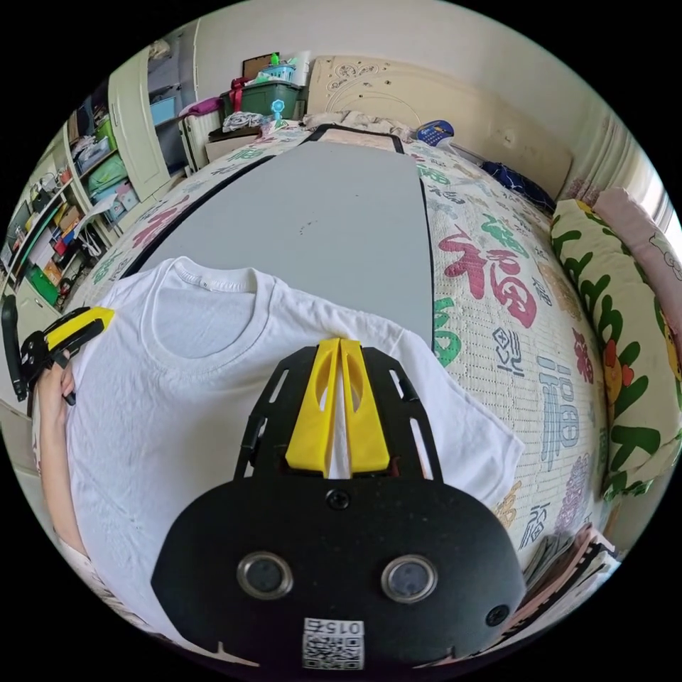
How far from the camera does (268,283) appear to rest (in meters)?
0.268

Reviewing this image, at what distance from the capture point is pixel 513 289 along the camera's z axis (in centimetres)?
35.6

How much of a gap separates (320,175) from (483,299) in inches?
23.80

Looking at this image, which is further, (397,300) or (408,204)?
(408,204)

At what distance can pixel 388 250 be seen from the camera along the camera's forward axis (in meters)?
0.354

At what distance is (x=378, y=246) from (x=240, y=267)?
0.260 m

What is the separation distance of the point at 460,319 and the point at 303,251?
30.2 centimetres

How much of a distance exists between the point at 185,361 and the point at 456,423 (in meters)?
0.388

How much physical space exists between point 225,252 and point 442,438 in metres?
0.485

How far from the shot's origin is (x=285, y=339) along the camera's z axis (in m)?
0.246

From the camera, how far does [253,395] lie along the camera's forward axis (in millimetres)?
219

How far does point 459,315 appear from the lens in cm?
31.0

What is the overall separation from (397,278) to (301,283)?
0.161m

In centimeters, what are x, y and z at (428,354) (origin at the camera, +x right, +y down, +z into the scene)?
(12.5, 0.9, 26.8)

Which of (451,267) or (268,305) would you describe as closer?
(268,305)

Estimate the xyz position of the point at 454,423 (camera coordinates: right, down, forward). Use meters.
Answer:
(0.159, 0.106, 0.240)

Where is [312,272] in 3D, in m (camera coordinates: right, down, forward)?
(-0.045, -0.124, 0.316)

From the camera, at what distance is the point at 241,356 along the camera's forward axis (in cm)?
23.7

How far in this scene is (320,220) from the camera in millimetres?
383

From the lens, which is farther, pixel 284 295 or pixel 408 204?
pixel 408 204

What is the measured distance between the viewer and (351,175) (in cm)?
52.5
